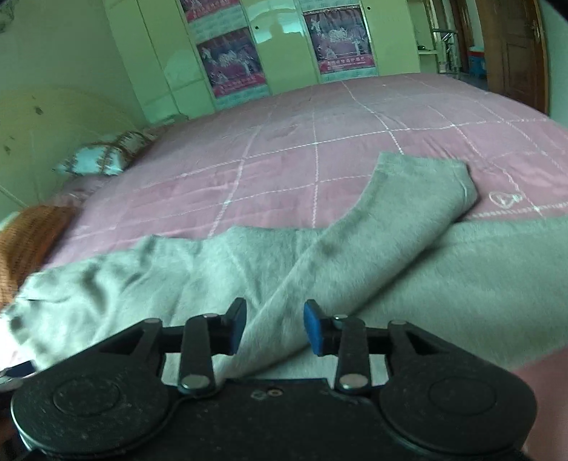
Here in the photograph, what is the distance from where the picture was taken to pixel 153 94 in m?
1.627

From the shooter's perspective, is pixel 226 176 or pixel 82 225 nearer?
pixel 226 176

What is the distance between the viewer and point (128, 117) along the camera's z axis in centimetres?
151.8

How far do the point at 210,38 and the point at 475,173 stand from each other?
70.25 inches

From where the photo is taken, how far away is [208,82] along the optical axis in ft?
5.224

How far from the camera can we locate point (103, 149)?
842 millimetres

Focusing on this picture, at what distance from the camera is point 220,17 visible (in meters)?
1.298

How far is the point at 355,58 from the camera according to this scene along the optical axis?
145.1 cm

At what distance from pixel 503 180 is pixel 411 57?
1.681 metres

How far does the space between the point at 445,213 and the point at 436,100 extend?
53.5cm

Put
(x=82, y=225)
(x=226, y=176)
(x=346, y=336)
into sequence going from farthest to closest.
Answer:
(x=82, y=225)
(x=226, y=176)
(x=346, y=336)

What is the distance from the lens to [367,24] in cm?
129.2

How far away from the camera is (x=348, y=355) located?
6.8 centimetres

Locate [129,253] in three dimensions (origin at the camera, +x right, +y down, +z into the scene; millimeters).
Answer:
(-228, 32, 350)

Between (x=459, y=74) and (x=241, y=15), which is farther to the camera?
(x=459, y=74)

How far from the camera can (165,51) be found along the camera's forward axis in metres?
1.424

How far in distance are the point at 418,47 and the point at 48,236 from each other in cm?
232.4

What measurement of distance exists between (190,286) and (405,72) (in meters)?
1.891

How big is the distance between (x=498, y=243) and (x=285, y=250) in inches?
8.36

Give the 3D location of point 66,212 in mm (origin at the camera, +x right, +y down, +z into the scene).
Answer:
(-653, -63, 613)

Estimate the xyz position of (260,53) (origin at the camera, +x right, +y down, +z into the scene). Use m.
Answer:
(-0.144, -1.156, 1.471)

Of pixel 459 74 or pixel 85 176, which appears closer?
pixel 85 176

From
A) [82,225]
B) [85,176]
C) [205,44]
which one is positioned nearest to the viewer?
[82,225]
